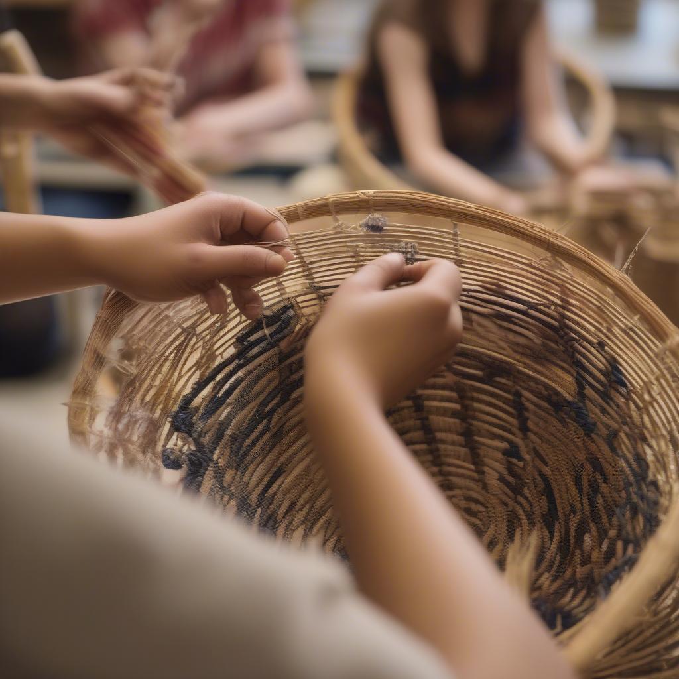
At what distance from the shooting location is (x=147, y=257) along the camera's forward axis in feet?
1.56

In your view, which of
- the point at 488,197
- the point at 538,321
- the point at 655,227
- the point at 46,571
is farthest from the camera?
the point at 488,197

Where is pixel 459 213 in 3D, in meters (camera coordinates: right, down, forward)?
(0.08, -0.09, 0.54)

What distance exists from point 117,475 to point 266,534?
387 millimetres

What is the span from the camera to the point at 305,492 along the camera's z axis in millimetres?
639

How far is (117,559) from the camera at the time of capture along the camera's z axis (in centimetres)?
21

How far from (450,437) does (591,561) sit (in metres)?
0.16

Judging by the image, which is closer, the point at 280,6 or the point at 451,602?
the point at 451,602

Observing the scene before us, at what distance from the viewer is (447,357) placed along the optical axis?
1.50 feet

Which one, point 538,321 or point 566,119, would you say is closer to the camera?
point 538,321

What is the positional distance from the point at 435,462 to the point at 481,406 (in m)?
0.07

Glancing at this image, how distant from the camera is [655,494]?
470 millimetres

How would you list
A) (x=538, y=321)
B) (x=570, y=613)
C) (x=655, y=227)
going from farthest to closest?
(x=655, y=227) > (x=538, y=321) > (x=570, y=613)

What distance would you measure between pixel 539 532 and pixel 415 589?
0.34 meters

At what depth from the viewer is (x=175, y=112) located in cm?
147

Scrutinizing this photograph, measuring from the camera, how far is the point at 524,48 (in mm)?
1335

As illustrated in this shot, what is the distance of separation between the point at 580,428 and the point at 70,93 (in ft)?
1.72

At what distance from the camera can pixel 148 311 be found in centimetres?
55

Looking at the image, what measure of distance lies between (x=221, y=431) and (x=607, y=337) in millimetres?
295

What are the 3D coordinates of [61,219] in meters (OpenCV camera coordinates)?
(-0.18, -0.08, 0.49)

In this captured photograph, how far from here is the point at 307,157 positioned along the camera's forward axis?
1650mm

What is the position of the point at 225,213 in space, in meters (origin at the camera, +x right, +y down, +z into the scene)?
(-0.07, -0.08, 0.49)

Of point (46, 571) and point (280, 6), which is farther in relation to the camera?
point (280, 6)
